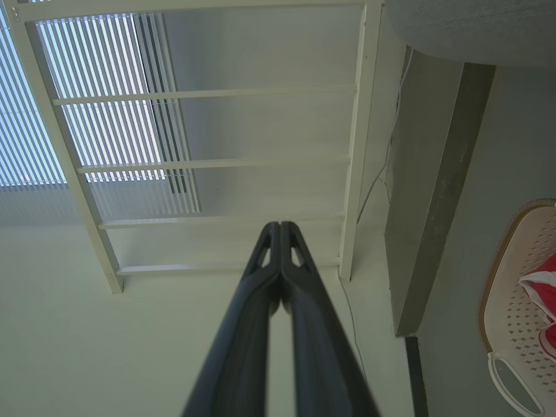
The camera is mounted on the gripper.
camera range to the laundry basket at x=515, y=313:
0.45 m
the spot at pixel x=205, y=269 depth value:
1.04 m
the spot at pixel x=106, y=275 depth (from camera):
0.99 m
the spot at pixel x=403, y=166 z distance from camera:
0.90 m
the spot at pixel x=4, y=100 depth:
0.95 m
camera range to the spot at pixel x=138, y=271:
1.02 m
